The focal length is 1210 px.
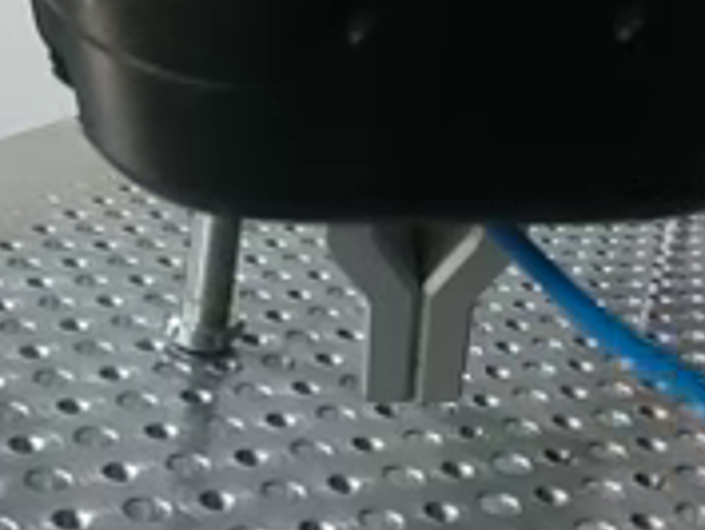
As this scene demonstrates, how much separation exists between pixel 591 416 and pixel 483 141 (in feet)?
0.705

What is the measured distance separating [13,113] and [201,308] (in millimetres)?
1115

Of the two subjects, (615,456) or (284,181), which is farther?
(615,456)

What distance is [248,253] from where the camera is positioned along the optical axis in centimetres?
36.8

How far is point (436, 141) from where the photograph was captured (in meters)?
0.092

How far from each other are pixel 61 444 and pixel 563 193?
0.164 metres

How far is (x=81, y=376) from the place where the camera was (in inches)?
10.53

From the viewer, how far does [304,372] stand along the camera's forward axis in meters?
0.291

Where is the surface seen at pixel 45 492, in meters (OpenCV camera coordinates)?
(-0.056, 0.042, 0.219)

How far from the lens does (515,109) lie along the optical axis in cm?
9.1

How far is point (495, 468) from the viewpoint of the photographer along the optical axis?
0.865 ft

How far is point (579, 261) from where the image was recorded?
0.423 meters

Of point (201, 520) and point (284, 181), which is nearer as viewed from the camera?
point (284, 181)

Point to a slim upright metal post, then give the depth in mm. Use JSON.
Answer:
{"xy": [213, 284], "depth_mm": 288}

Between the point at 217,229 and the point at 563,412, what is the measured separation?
9.5 cm

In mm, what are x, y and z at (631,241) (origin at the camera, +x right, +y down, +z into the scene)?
(105, -9, 461)

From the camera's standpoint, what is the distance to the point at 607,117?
0.092 meters

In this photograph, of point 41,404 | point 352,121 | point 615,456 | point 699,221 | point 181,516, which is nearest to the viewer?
point 352,121
